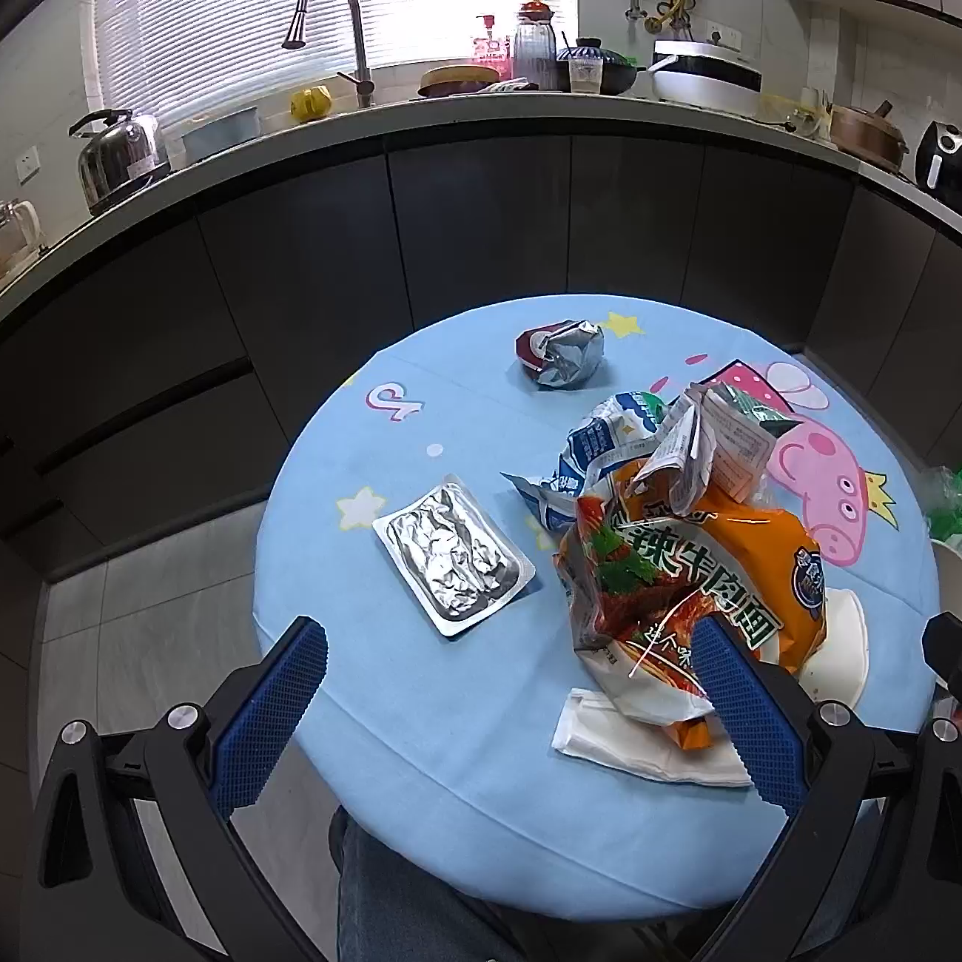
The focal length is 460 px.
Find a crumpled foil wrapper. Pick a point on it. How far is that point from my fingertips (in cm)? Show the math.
Where the fingertips would meet: at (513, 616), depth ≈ 13.1 cm
Crumpled foil wrapper: at (562, 354), depth ≈ 37.4 cm
Forward = object depth − fingertip depth = 37.4 − 13.1 = 24.3 cm
Right of the fingertips ≈ 4.2 cm
Down from the fingertips ≈ -15.7 cm
Distance = √(forward² + right² + down²) = √(24.3² + 4.2² + (-15.7)²) = 29.2 cm
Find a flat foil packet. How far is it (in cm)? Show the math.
Location: (454, 556)
Opposite edges: (407, 585), (496, 526)
Span in pixels = √((496 − 407)² + (585 − 526)²) = 107 px
Actual span ≈ 6.7 cm
Depth = focal length × actual span ÷ span in pixels = 460 × 6.7 ÷ 107 = 28.8 cm
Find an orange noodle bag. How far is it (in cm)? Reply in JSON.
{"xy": [702, 584], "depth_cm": 21.5}
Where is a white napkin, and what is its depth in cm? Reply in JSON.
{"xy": [642, 740], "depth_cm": 20.7}
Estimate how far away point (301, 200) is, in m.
0.58
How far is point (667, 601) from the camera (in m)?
0.22
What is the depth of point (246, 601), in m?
0.90
